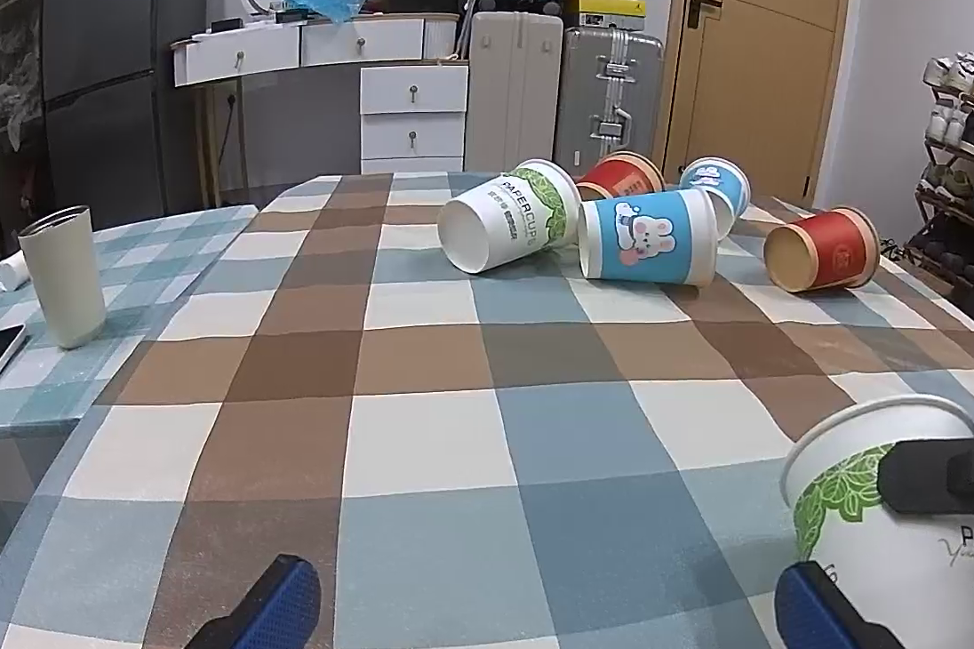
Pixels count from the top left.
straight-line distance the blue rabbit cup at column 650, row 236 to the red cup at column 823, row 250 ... 15.0 centimeters
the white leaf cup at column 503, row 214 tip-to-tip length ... 10.4 centimeters
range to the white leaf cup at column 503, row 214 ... 34.0 centimeters
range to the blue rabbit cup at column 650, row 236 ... 33.7 centimeters
